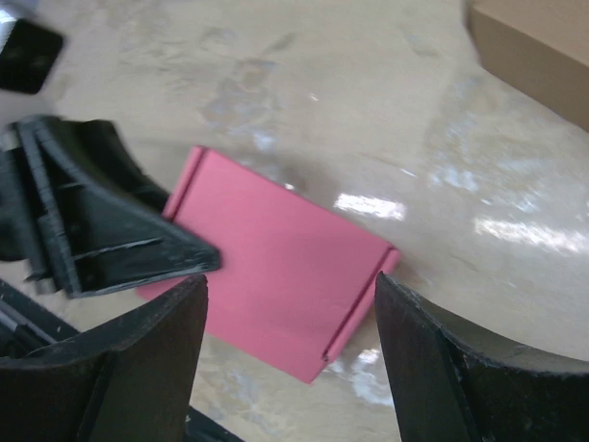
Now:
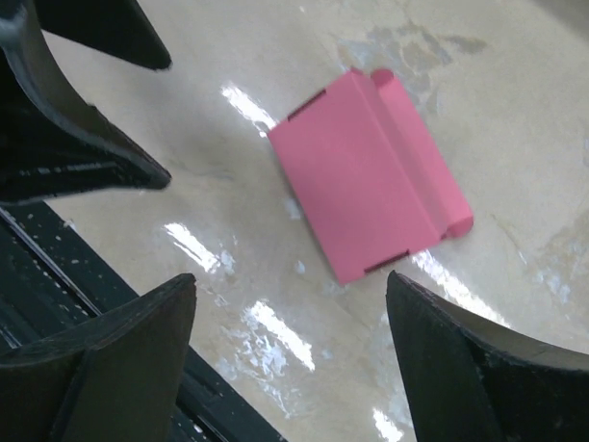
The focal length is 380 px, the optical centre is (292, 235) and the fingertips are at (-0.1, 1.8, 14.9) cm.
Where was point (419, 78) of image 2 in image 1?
[259, 92]
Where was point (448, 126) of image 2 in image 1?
[295, 109]
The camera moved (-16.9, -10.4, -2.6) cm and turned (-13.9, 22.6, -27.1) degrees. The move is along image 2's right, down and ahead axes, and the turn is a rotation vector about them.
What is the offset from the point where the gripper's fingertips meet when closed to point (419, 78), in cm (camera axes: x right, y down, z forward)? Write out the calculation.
Match in image 1: (259, 92)
Lens distortion: small
Without the rotation = (259, 92) rotated by (13.9, -22.6, 27.1) degrees = (198, -82)
Shift in x = 198 - 419 = -221 px
Pixels from centre = 198 - 292 = -94 px
Depth = (focal length * move right - pixels from centre * move ahead) / shift = (380 * (-16.9) - (-94) * (-2.6)) / (-221) = (-6422 - 244.4) / (-221) = -6666.4 / (-221) = 30.2 cm
Right of the camera = (x - centre x) * depth / focal length = (419 - 292) * 30.2 / 380 = 10.1 cm
Down from the camera = (y - centre y) * depth / focal length = (78 - 235) * 30.2 / 380 = -12.5 cm
Offset = (right, down, depth) - fingertips = (10.1, -12.5, 30.2) - (-0.1, 1.8, 14.9) = (10.2, -14.3, 15.3) cm
Between the fingers? no
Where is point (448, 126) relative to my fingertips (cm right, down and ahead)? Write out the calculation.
Match in image 1: (295, 109)
Lens distortion: small
Without the rotation = (295, 109) rotated by (13.9, -22.6, 27.1) degrees = (228, -31)
Shift in x = 228 - 448 = -220 px
Pixels from centre = 228 - 292 = -64 px
Depth = (focal length * move right - pixels from centre * move ahead) / shift = (380 * (-16.9) - (-64) * (-2.6)) / (-220) = (-6422 - 166.4) / (-220) = -6588.4 / (-220) = 29.9 cm
Right of the camera: about 12.5 cm
Down from the camera: about -8.6 cm
Offset = (right, down, depth) - fingertips = (12.5, -8.6, 29.9) - (-0.1, 1.8, 14.9) = (12.6, -10.4, 15.0) cm
Between the fingers? no
